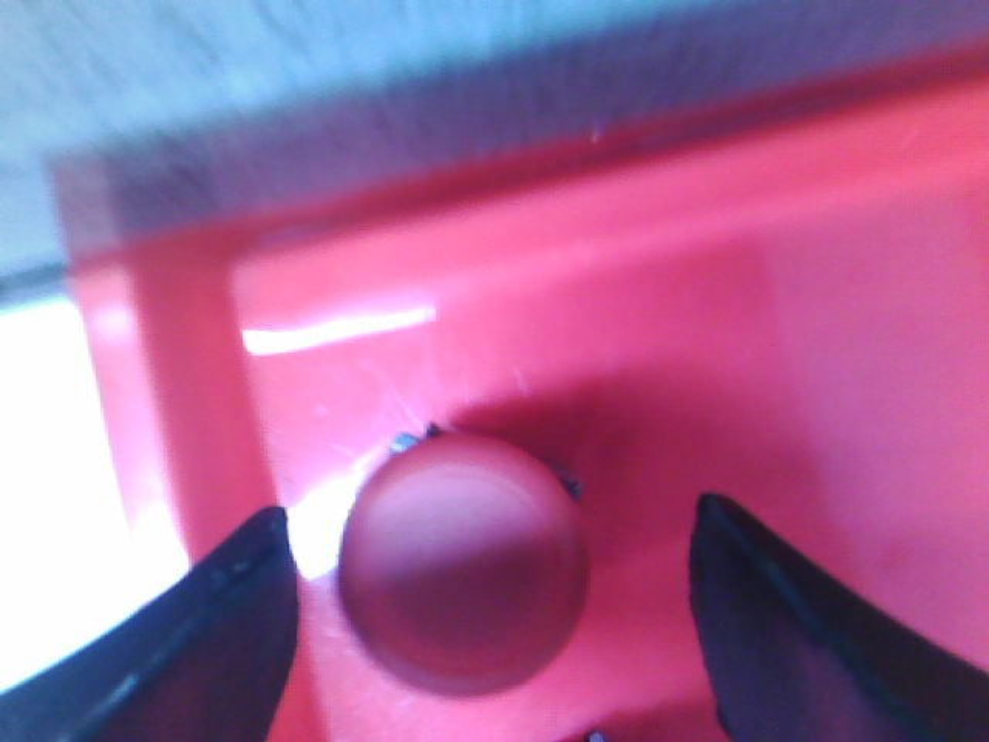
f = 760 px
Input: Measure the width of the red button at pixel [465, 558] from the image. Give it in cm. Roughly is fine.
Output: about 4cm
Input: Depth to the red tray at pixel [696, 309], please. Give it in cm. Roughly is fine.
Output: about 19cm
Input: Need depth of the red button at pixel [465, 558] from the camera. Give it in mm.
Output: about 116mm
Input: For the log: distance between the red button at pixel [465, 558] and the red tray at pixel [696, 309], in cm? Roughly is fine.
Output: about 10cm
